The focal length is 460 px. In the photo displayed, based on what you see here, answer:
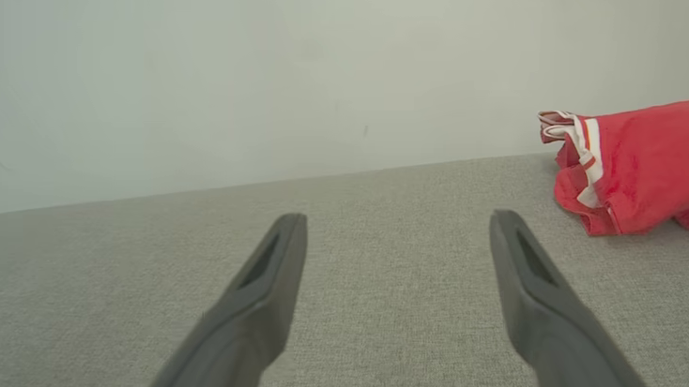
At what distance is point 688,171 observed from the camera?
25.2cm

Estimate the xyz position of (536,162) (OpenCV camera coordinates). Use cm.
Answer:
(18.6, -3.1, 42.8)

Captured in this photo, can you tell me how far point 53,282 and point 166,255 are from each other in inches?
3.33

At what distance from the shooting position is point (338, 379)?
0.23 meters

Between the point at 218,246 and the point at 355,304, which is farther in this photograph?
the point at 218,246

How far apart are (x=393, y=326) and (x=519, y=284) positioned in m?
0.18

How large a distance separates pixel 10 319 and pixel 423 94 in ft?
1.58

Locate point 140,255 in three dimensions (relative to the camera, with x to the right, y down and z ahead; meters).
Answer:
(-0.163, 0.050, 0.396)

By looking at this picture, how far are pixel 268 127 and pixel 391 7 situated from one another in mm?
235

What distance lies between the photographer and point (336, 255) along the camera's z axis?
335 mm

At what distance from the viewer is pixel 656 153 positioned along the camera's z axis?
10.56 inches

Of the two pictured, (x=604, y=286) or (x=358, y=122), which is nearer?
(x=604, y=286)

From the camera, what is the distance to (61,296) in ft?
1.18

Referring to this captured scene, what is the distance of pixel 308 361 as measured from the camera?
249mm

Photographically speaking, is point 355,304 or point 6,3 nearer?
point 355,304

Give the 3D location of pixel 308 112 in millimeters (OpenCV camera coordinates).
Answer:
(-47, -111, 654)

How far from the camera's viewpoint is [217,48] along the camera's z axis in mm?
643

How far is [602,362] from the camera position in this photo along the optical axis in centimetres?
6.4

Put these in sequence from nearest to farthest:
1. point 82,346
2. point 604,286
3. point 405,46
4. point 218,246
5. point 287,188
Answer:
point 604,286 < point 82,346 < point 218,246 < point 287,188 < point 405,46

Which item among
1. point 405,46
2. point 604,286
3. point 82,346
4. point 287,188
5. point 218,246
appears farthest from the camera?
point 405,46

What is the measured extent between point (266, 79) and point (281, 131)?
7.3cm

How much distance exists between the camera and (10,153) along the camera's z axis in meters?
0.77

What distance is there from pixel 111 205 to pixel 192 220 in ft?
0.45
